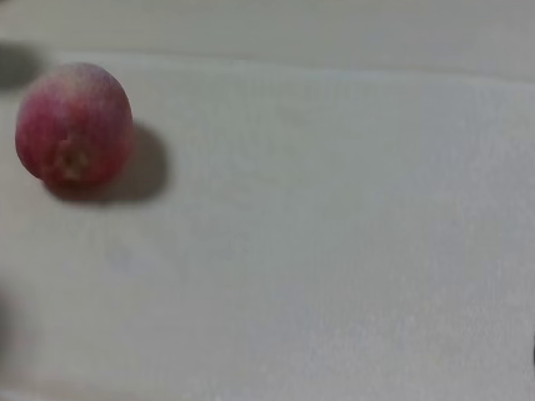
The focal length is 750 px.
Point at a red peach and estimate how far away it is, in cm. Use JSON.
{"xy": [74, 139], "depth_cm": 41.9}
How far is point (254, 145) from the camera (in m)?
0.476
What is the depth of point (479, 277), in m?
0.409
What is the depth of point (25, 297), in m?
0.410
